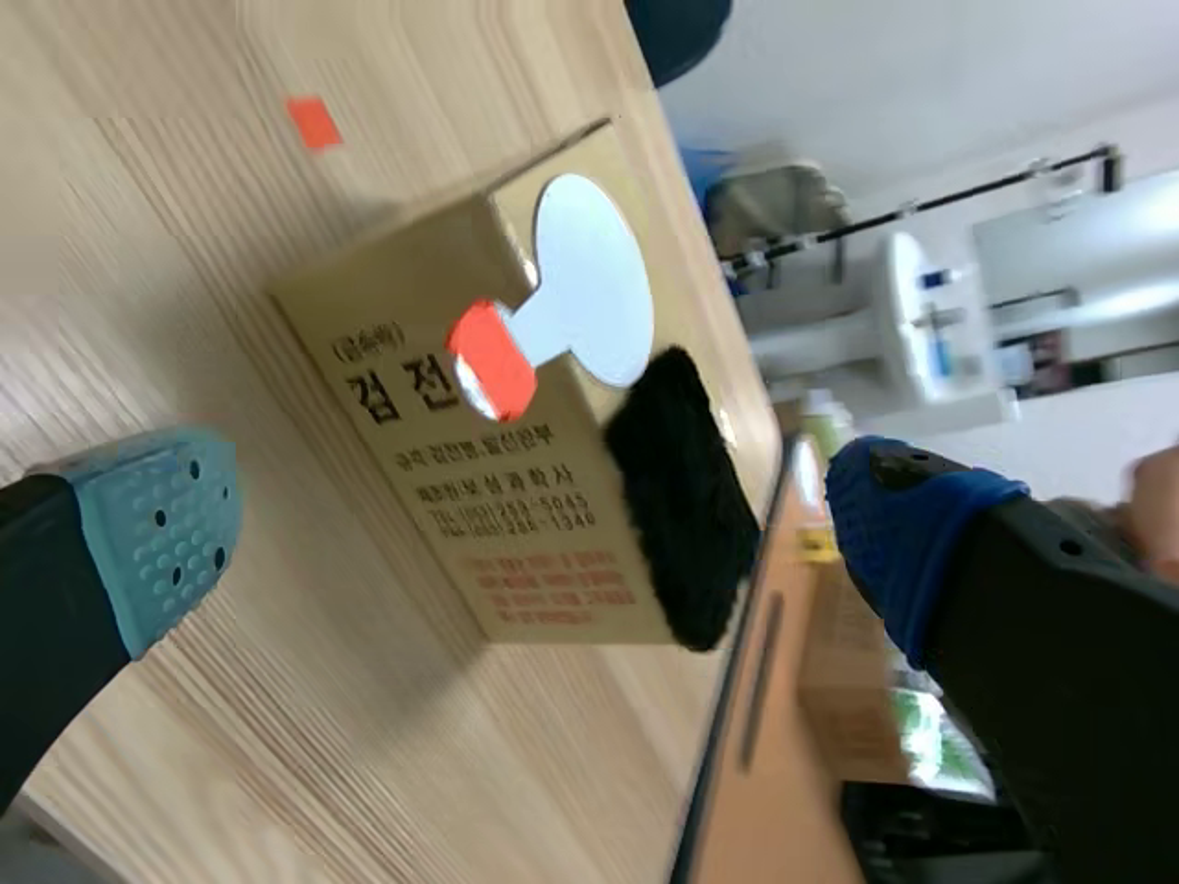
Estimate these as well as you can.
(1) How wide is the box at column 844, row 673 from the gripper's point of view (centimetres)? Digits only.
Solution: 7.9
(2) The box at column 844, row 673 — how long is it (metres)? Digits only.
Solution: 0.204
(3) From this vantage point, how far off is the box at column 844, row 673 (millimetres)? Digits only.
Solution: 635
